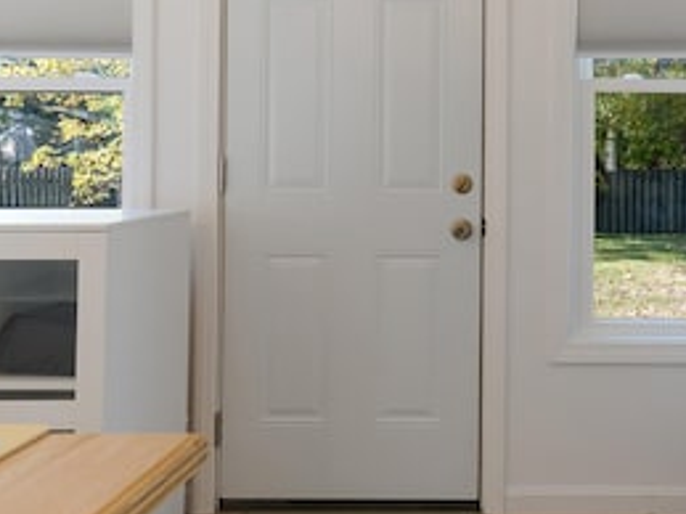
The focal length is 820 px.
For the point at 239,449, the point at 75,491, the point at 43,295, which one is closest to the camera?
the point at 75,491

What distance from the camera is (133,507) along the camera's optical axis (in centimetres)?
81

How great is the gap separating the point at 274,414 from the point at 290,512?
0.31 m

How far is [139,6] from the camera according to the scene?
9.08 ft

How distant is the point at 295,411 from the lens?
2.84 m

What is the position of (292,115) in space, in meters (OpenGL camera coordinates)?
(-0.15, 0.47, -2.74)

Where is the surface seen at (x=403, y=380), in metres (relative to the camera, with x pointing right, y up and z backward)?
(0.21, -0.39, -2.76)

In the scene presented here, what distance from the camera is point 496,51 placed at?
2.54 meters

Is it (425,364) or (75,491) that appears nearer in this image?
(75,491)

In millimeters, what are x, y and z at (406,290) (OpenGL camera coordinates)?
(219, -103, -2728)

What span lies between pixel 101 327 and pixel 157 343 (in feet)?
0.99

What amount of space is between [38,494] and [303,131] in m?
2.02

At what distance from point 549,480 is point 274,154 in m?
1.37

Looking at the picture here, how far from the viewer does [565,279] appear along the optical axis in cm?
258

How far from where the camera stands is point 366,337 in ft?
9.10

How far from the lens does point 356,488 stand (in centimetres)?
282

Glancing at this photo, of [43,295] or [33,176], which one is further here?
[33,176]

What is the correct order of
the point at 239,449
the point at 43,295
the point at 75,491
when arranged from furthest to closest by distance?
1. the point at 239,449
2. the point at 43,295
3. the point at 75,491

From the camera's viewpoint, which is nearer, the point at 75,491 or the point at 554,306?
the point at 75,491

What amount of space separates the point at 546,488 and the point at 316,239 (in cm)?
109

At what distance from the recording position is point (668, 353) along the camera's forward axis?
2.52 meters

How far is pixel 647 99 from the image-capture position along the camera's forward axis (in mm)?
2569

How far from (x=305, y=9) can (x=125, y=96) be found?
681 mm
